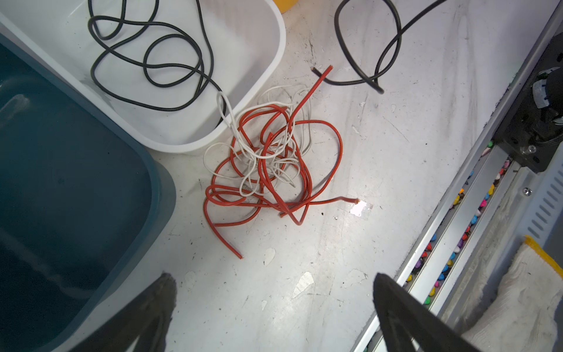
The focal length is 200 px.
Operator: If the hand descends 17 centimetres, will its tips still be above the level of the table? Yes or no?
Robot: no
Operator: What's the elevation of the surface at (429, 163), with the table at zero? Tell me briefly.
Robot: Its height is 0.0 centimetres.
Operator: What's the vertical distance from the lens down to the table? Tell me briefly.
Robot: It's 22.2 centimetres up.
